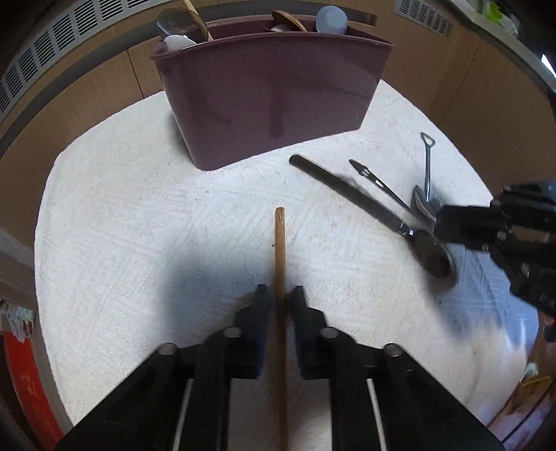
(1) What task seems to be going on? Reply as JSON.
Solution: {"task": "picking up a thin wooden stick from the table"}
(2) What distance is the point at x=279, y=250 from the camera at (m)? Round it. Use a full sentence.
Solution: Looking through the camera, the point at x=279, y=250 is about 0.14 m away.
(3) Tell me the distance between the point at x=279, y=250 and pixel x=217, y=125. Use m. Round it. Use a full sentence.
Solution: The distance of the point at x=279, y=250 from pixel x=217, y=125 is about 0.09 m.
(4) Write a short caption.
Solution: A black robotic gripper hovers over a thin wooden stick on a pale table, near a purple container and some utensils.
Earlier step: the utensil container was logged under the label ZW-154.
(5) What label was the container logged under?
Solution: ZW-154
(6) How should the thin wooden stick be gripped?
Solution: Gently, around its middle.
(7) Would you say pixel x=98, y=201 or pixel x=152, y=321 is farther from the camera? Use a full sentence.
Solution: Of pixel x=98, y=201 and pixel x=152, y=321, the more distant from the viewpoint is pixel x=98, y=201.
